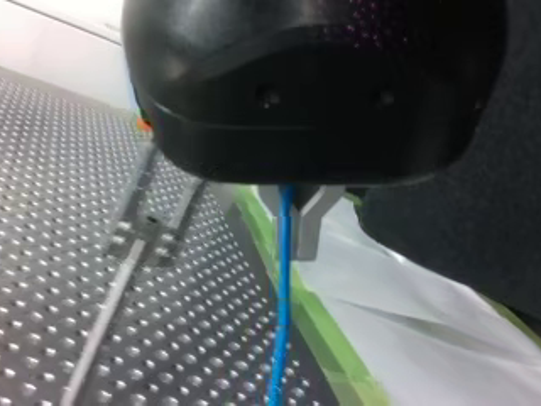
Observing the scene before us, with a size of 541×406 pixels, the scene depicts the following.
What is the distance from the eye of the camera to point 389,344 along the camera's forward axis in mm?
491

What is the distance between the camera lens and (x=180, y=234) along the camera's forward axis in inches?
8.93

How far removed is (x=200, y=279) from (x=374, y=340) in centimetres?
17.6

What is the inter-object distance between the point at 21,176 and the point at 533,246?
0.690 m

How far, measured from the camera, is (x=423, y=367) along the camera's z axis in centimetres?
47.9

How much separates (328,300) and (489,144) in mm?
411

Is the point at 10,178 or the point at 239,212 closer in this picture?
the point at 10,178

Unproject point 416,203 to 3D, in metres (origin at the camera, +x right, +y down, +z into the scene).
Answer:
(0.240, 0.002, 0.850)

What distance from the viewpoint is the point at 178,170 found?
2.210 feet

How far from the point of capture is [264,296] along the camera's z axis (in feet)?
1.522

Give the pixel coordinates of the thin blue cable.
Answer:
(279, 323)

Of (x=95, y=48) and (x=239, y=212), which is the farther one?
(x=95, y=48)

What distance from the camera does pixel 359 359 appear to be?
43.8 cm

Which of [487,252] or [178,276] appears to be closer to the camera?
[178,276]

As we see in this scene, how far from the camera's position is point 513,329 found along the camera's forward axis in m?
0.714

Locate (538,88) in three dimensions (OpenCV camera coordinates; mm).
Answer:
(377, -160, 741)

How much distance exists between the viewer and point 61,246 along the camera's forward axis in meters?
0.395

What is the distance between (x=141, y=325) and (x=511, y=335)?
0.535m
